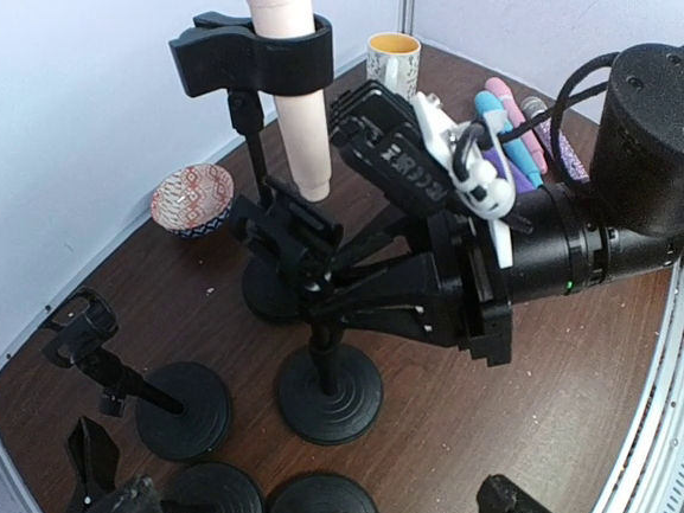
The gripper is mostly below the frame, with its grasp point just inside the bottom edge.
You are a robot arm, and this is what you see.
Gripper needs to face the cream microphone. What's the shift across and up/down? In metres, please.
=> left by 0.023 m / up by 0.149 m
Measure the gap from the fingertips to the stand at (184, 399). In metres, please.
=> ~0.350 m
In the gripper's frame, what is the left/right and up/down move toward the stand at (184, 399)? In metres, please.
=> left by 0.146 m / down by 0.182 m
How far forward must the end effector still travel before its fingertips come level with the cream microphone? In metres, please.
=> ~0.160 m
